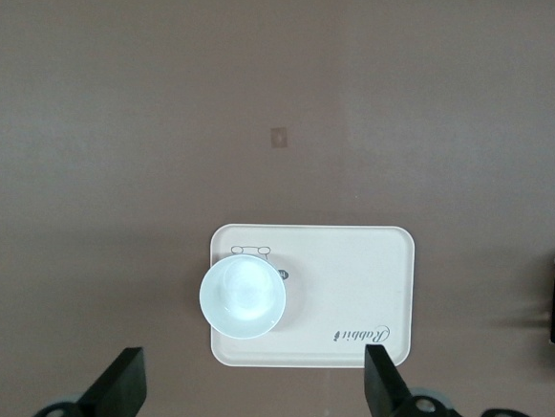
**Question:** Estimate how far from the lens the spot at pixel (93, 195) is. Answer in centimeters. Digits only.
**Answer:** 55.7

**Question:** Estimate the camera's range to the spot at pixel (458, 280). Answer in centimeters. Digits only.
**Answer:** 56.3

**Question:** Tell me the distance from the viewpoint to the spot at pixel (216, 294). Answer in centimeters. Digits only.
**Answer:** 53.7

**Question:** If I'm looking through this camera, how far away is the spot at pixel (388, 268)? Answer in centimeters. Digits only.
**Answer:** 56.0

